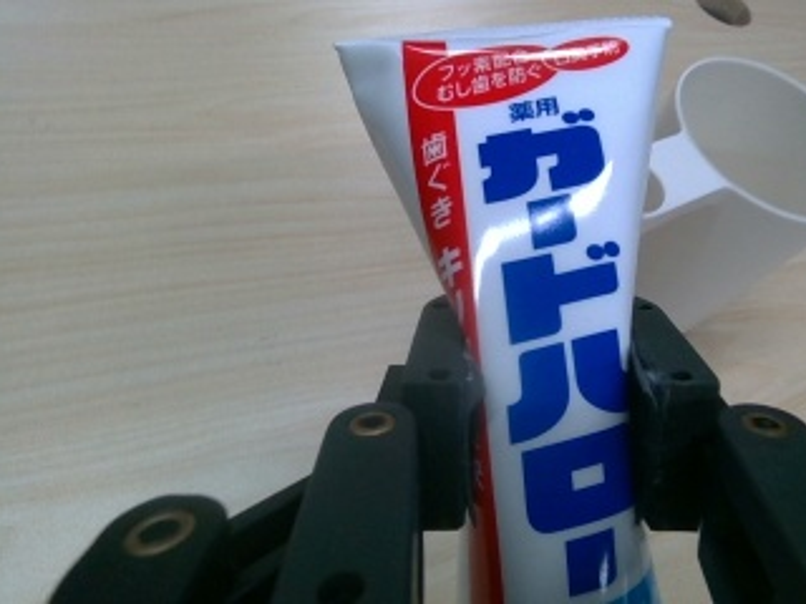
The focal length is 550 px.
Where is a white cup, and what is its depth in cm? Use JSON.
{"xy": [759, 167], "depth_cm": 22.8}
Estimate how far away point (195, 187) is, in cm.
23.6
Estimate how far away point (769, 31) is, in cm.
41.7
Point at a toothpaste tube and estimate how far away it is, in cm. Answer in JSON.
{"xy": [507, 111], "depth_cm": 8.2}
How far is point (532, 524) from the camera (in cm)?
8.3
